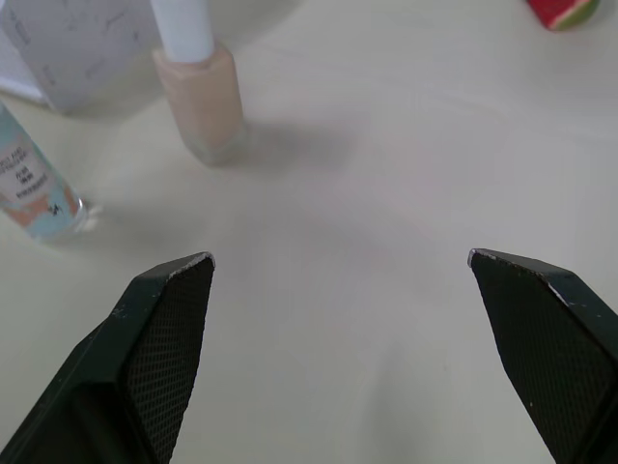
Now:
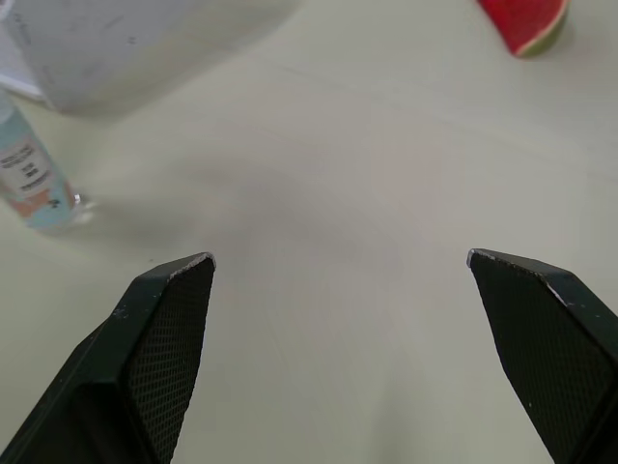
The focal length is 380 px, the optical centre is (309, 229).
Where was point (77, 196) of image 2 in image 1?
[80, 202]
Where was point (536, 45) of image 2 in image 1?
[573, 16]
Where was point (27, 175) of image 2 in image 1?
[22, 181]
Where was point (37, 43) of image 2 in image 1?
[34, 41]
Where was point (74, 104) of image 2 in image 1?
[77, 106]
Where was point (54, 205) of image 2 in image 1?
[54, 212]
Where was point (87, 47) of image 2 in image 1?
[88, 45]
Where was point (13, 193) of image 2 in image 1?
[7, 201]
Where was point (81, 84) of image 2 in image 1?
[84, 84]
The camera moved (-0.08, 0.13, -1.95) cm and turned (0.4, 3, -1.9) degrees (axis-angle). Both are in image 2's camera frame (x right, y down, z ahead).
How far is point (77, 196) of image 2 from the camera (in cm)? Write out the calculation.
In image 1: (80, 202)
Lens distortion: small
Without the rotation = (80, 202) rotated by (-0.4, -3, 1.9) degrees = (53, 196)
Disparity in x = 53 − 77 = -24 px
Pixels from centre = 53 − 309 = -256 px
Depth = (focal length × move right − pixels from centre × move ahead) / disparity = (380 × (-0.08) − (-256) × (-1.95)) / (-24) = (-30.4 − 499.2) / (-24) = -529.6 / (-24) = 22.1 cm
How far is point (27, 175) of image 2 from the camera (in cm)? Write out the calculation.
In image 1: (22, 181)
Lens distortion: too large to triangulate
Estimated depth ≈ 18.3 cm
